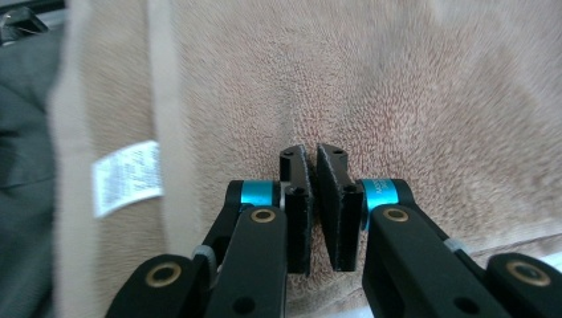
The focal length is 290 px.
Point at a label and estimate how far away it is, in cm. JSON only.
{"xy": [126, 175], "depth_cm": 15.0}
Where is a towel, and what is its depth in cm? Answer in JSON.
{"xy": [411, 100], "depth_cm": 16.5}
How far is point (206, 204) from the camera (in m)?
0.138
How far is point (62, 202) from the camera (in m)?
0.146
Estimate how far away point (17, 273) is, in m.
0.194
